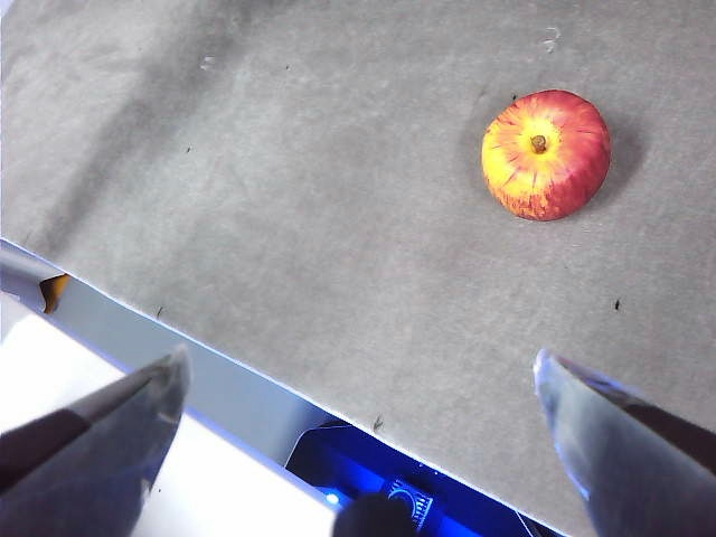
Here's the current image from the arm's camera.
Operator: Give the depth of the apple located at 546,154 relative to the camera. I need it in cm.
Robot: 27.8 cm.
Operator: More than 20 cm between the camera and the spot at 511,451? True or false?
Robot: True
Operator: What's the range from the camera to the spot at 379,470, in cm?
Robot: Depth: 92.7 cm.
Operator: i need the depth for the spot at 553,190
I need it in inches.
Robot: I'd say 10.9 in.
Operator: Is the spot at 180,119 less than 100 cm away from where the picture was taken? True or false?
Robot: True
